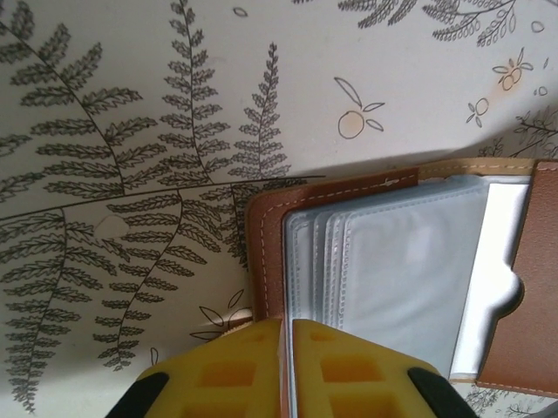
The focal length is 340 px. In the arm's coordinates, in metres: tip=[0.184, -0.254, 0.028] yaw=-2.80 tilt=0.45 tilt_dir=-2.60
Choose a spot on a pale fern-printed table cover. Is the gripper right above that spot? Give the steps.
Pale fern-printed table cover: at (150, 113)
Spot straight below the gripper: (275, 315)
Error right in the image ~ -0.027 m
Error up in the image ~ 0.059 m
Image right, in the arm's axes = (cos(yaw), sin(yaw)) = (cos(-2.80), sin(-2.80)) = (-0.942, -0.335)
Image up, in the arm's axes = (-sin(yaw), cos(yaw)) = (0.335, -0.942)
Move = error right * image right + error up * image up = -0.027 * (-0.942, -0.335) + 0.059 * (0.335, -0.942) = (0.045, -0.047) m
Target = tip + move = (0.184, -0.254) + (0.045, -0.047) = (0.229, -0.301) m
Distance to move = sqrt(0.045**2 + (-0.047)**2) = 0.065 m
Lined up (within 0.02 m)? 0.065 >= 0.02, so no
